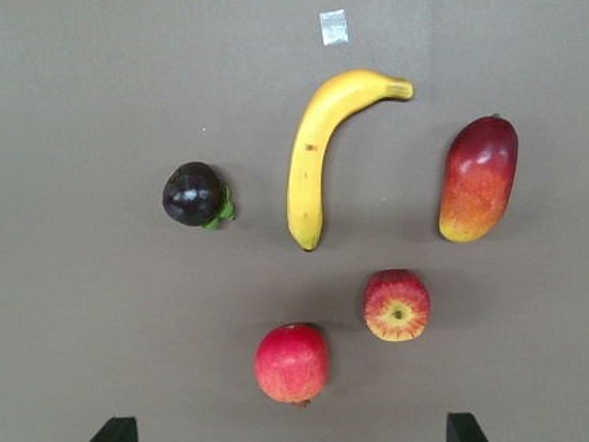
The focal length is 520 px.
Question: the depth at the small pale scrap near (333, 28) in centimeters? Round it. Answer in a sentence.
Answer: From where the picture was taken, the small pale scrap near (333, 28) is about 50 cm away.

Question: Depth to the spot at pixel (142, 206), please. Answer in centimeters. Round it. Answer in a sentence.
Answer: Looking through the camera, the spot at pixel (142, 206) is about 56 cm away.

Question: what is distance of the spot at pixel (562, 264) to the camera
Answer in centimeters. Round it. Answer in a sentence.
Answer: The camera is separated from the spot at pixel (562, 264) by 52 cm.

Question: Depth estimate for the apple near (395, 305), please. Answer in centimeters. Round it. Answer in a sentence.
Answer: The apple near (395, 305) lies at roughly 49 cm from the camera.

Question: The spot at pixel (241, 41) is how far from the camera in centimeters? Round it. Answer in a sentence.
Answer: The spot at pixel (241, 41) lies at roughly 51 cm from the camera.

